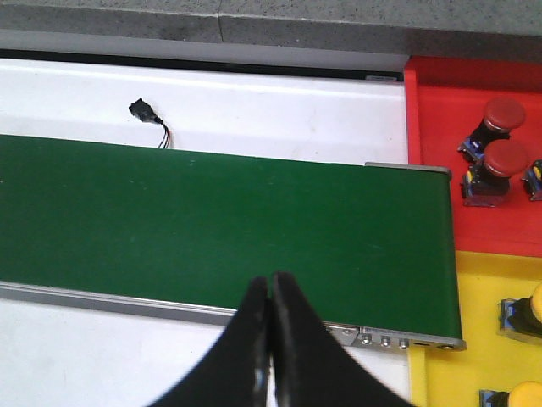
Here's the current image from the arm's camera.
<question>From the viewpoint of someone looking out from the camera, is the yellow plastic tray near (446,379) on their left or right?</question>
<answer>Right</answer>
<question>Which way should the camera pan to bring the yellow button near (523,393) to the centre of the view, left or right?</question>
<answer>Right</answer>
